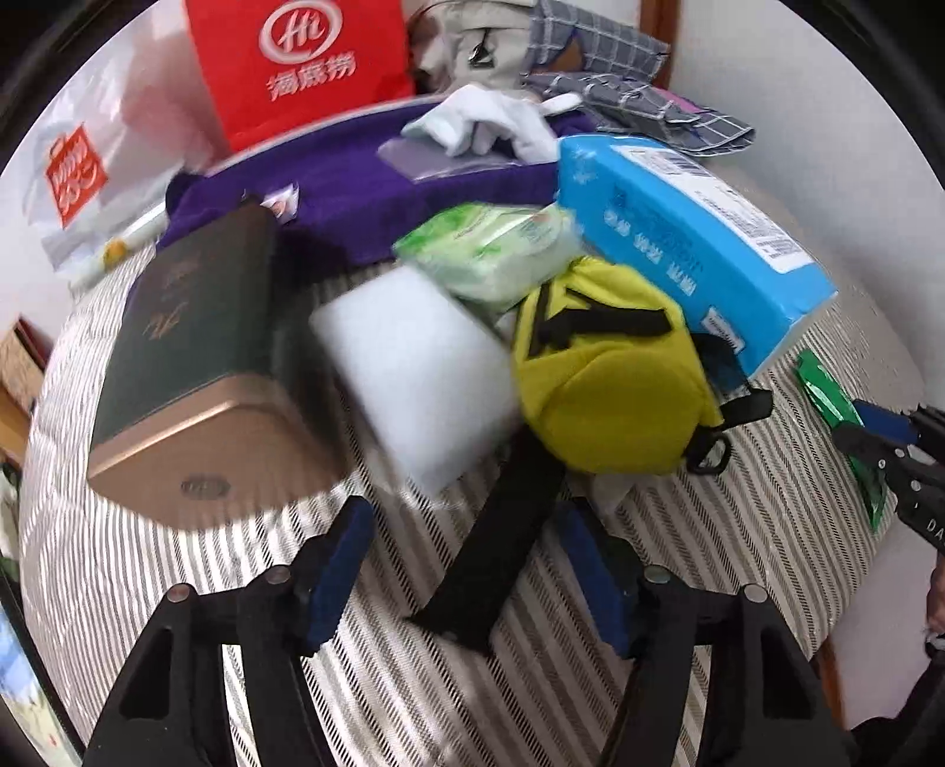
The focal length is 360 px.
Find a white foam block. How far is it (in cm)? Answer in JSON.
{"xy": [431, 379], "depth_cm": 11.0}
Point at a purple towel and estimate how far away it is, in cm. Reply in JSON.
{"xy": [355, 203], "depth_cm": 15.5}
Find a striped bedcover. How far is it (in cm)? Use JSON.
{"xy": [497, 712], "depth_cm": 8.8}
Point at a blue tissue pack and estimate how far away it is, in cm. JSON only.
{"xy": [648, 206], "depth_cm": 13.1}
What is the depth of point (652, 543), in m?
0.113
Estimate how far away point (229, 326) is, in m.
0.083
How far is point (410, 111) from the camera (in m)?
0.261
